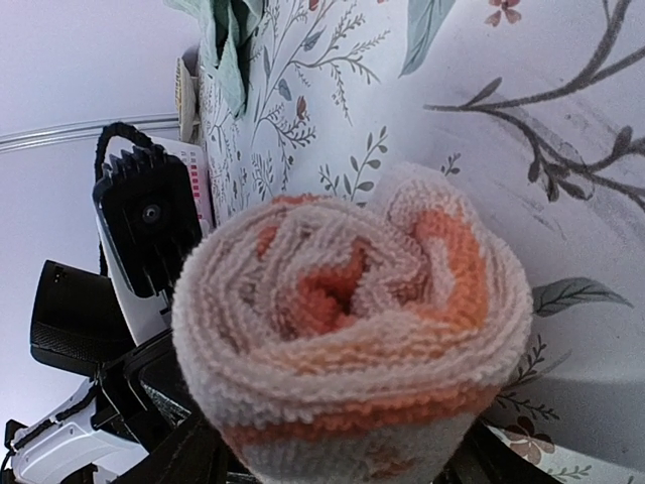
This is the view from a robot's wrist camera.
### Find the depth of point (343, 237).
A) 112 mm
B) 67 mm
B)

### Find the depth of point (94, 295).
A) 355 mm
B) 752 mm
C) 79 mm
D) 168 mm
D)

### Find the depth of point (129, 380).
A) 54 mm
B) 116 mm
B)

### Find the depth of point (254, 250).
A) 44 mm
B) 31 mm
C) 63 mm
C)

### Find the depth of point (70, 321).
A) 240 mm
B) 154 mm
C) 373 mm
B)

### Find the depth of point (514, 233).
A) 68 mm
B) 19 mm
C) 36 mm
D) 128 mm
A)

